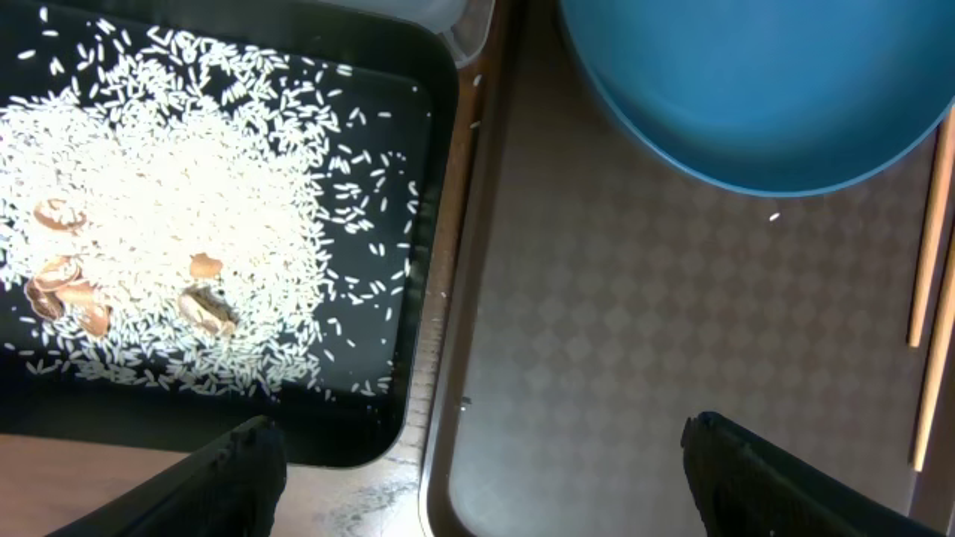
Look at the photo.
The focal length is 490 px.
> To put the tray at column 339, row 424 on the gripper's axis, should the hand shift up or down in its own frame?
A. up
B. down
B
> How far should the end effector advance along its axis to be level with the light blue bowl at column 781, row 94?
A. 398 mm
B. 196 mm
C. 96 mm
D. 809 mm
B
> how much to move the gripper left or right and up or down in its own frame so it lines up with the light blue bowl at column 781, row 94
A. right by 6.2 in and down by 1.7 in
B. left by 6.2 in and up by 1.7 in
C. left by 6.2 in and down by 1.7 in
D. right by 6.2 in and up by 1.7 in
D
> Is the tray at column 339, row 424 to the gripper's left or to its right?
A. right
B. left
B
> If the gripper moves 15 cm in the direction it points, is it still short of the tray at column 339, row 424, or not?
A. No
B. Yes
A
